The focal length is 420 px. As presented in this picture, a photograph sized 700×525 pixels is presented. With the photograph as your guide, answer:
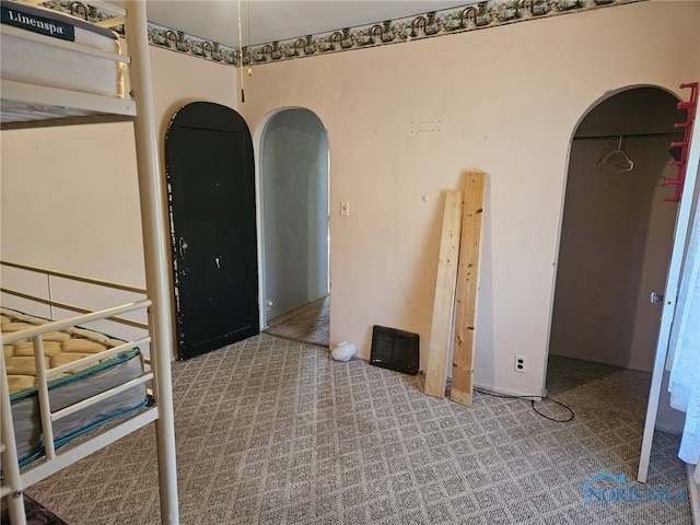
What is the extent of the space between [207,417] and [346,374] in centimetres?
106

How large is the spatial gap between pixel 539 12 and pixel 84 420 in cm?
300

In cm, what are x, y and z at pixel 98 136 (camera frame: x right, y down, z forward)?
(-164, -82, 271)

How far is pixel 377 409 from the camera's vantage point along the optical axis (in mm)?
2688

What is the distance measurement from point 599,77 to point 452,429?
7.31 ft

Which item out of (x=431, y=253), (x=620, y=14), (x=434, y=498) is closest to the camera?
(x=434, y=498)

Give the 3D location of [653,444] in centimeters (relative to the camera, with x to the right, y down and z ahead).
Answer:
(171, 103, 235)

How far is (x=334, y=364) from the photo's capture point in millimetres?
3354

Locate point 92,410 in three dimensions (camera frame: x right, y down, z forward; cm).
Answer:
(-70, 40, 113)

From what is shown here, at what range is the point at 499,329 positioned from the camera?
290 cm

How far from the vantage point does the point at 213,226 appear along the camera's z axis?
3.43 meters

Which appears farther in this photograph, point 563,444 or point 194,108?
point 194,108

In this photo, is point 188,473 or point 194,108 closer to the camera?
point 188,473

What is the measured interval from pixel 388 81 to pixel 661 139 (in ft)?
6.72

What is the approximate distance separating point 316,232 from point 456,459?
3.32m

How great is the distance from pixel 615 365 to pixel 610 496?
5.64 feet

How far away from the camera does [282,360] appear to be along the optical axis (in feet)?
11.2

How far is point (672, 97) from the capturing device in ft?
9.87

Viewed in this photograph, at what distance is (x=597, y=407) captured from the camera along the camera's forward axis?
2707 millimetres

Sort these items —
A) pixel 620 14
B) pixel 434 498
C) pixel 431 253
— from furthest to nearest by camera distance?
1. pixel 431 253
2. pixel 620 14
3. pixel 434 498

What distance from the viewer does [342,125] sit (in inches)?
128

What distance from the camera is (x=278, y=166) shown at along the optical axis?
14.0ft

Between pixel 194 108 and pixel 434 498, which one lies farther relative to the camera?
pixel 194 108
